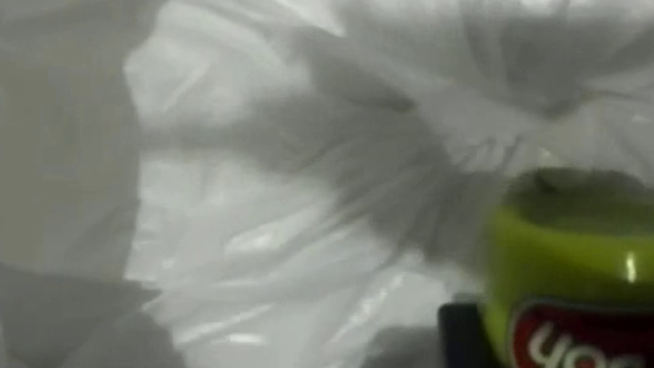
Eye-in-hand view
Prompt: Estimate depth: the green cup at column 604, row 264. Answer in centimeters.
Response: I'd estimate 13.5 centimeters.

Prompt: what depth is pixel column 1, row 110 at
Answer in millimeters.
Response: That's 183 millimeters.

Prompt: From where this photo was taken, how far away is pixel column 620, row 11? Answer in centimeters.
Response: It's 15.9 centimeters away.

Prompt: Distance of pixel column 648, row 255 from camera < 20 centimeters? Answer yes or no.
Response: Yes.

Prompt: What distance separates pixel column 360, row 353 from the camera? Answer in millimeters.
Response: It's roughly 189 millimeters from the lens.

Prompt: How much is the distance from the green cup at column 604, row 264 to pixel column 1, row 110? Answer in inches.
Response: Roughly 4.6 inches in a straight line.

